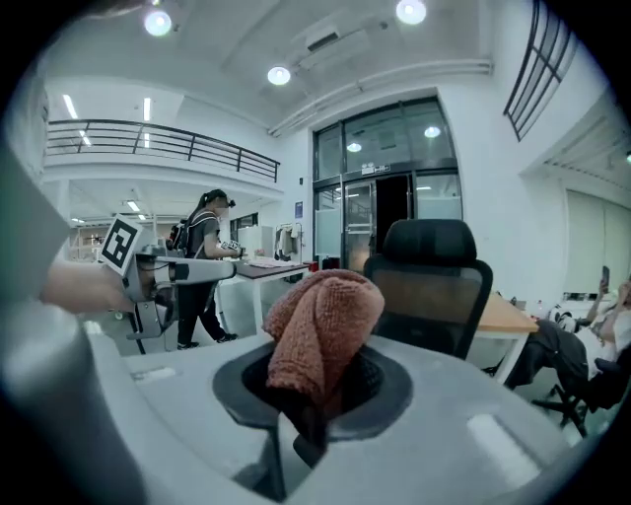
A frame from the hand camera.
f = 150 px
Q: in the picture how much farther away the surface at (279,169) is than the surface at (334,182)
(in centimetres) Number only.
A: 74
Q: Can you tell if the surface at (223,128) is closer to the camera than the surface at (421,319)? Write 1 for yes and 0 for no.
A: 0
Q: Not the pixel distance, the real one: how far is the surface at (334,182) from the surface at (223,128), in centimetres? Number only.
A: 318
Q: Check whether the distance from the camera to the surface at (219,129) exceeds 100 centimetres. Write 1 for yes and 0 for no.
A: 1
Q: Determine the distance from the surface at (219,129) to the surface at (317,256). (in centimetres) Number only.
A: 421
